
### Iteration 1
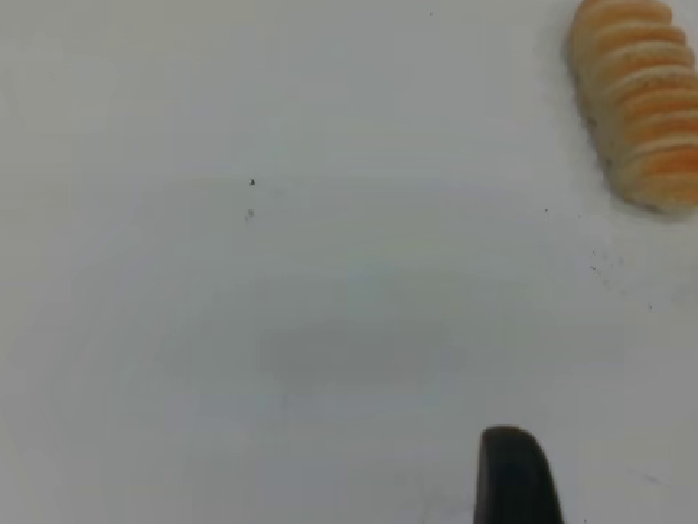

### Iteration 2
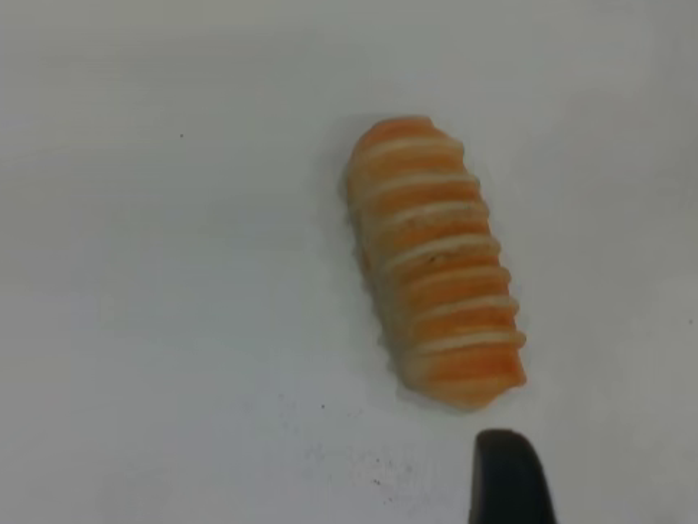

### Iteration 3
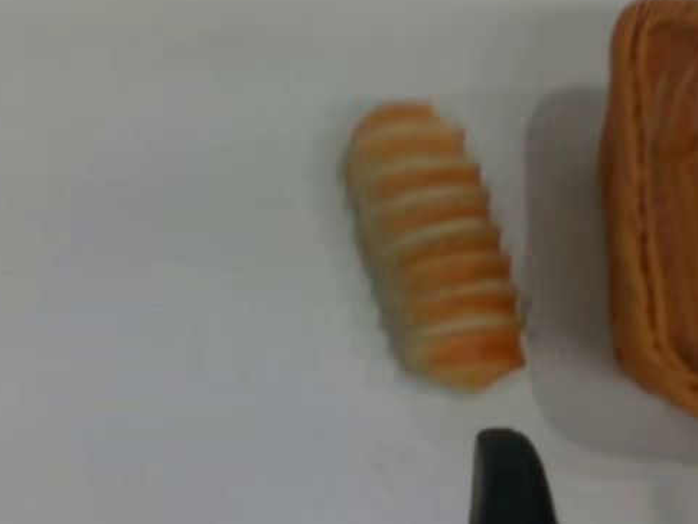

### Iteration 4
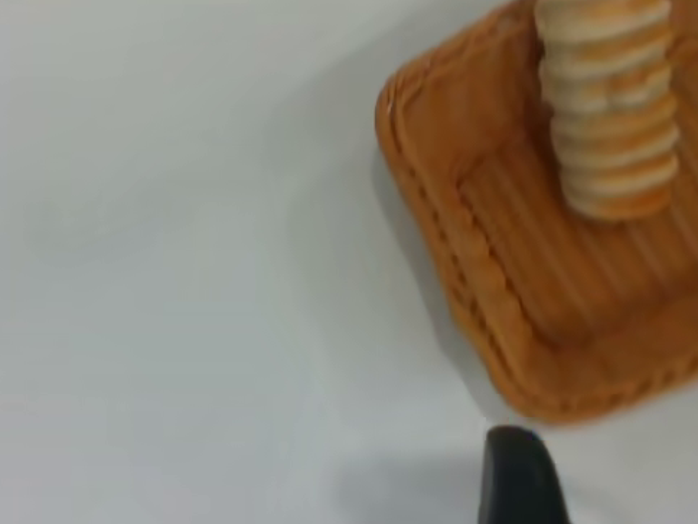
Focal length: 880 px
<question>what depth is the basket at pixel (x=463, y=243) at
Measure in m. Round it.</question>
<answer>Depth: 0.43 metres.</answer>
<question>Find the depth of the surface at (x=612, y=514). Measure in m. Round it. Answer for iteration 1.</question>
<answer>It's roughly 0.37 metres from the lens.</answer>
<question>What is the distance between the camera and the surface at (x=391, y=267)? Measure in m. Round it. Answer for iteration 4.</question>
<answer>0.48 metres, roughly.</answer>
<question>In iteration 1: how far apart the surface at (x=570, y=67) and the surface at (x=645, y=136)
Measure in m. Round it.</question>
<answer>0.09 metres</answer>
